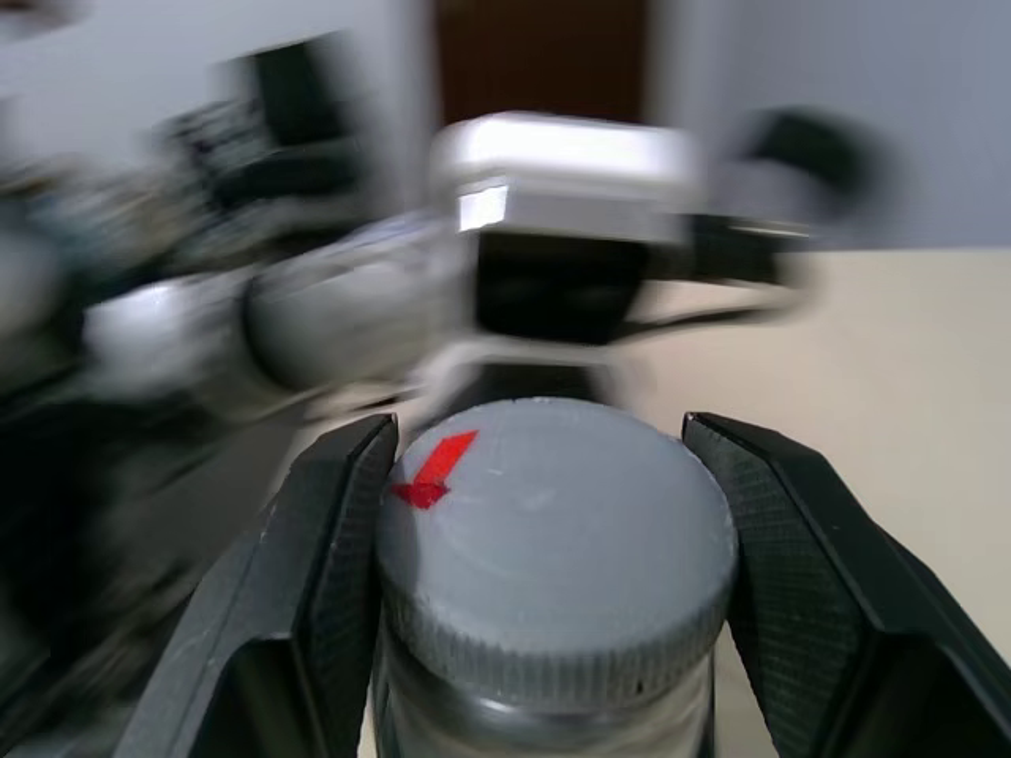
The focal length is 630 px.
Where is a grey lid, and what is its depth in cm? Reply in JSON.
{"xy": [556, 564], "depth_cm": 7.2}
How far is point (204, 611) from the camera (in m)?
0.060
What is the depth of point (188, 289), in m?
0.274
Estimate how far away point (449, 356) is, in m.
0.159
